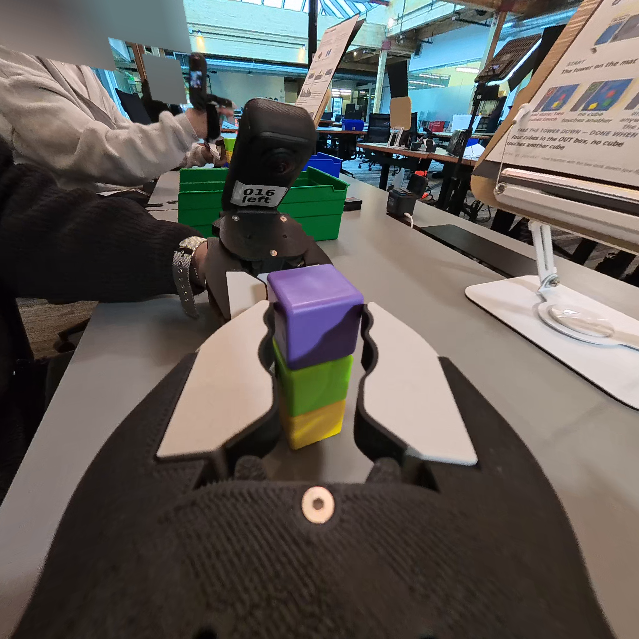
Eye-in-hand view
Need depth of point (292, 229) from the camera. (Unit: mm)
roughly 228mm
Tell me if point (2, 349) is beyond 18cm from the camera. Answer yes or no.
yes
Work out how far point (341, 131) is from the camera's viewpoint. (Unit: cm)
roughly 380.1cm
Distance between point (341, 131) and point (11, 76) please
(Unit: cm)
roughly 401.7cm
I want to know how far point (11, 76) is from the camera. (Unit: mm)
roughly 549mm
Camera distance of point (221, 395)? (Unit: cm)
roughly 7.7cm
